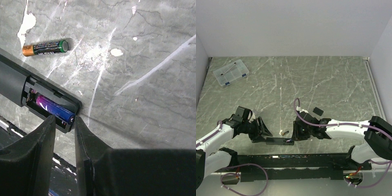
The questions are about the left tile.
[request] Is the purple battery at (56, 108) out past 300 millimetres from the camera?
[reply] No
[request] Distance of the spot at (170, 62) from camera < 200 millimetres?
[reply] Yes
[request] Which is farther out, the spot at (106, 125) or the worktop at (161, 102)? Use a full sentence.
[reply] In terms of distance to the camera, between the spot at (106, 125) and the worktop at (161, 102) the larger belongs to the spot at (106, 125).
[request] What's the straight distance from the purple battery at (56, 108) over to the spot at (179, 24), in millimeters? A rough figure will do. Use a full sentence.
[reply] The estimated distance from the spot at (179, 24) to the purple battery at (56, 108) is 108 millimetres.
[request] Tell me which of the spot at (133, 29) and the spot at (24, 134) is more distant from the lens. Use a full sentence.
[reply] Of the spot at (133, 29) and the spot at (24, 134), the more distant from the viewpoint is the spot at (24, 134).
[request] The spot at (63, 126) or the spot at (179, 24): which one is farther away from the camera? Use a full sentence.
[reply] From the camera's viewpoint, the farther of the spot at (63, 126) and the spot at (179, 24) is the spot at (63, 126).
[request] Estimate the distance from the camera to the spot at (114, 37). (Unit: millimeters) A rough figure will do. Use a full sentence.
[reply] In camera coordinates, the spot at (114, 37) has a depth of 125 millimetres.
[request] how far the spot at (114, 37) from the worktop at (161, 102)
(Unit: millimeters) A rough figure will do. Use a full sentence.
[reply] Going straight from the spot at (114, 37) to the worktop at (161, 102) covers 56 millimetres.
